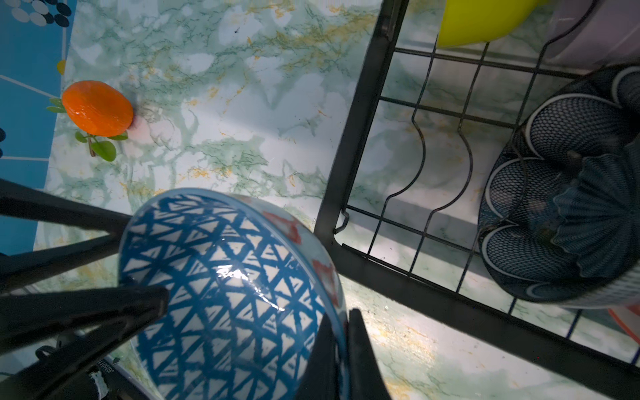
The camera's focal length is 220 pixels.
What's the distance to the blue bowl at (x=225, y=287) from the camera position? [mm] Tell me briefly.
139 millimetres or so.
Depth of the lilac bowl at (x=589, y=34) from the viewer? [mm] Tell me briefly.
Looks like 111 millimetres.
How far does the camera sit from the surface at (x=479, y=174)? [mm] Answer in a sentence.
It's roughly 189 millimetres from the lens.
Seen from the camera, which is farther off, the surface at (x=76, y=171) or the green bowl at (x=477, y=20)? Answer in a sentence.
The surface at (x=76, y=171) is deeper.
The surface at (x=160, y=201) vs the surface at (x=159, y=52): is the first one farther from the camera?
no
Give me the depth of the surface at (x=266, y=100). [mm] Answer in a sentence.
It's about 250 millimetres away.
